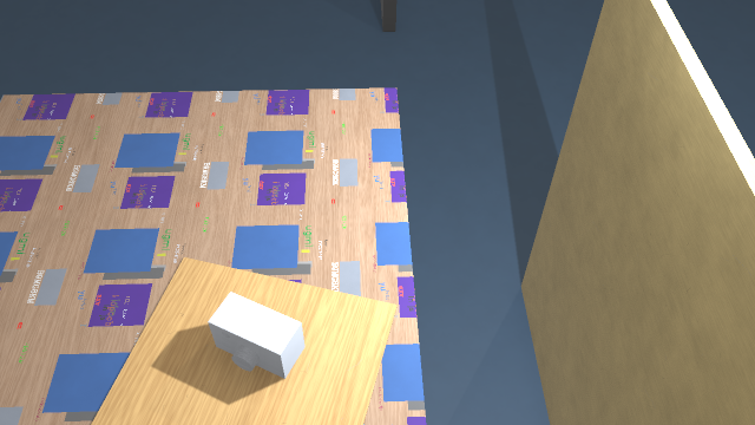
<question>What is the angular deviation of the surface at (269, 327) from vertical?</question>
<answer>~90°</answer>
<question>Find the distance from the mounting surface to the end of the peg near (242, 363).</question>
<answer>~1.5 cm</answer>
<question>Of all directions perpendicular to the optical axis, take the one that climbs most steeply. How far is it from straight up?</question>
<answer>~49°</answer>
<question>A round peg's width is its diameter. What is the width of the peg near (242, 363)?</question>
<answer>~2.8 cm</answer>
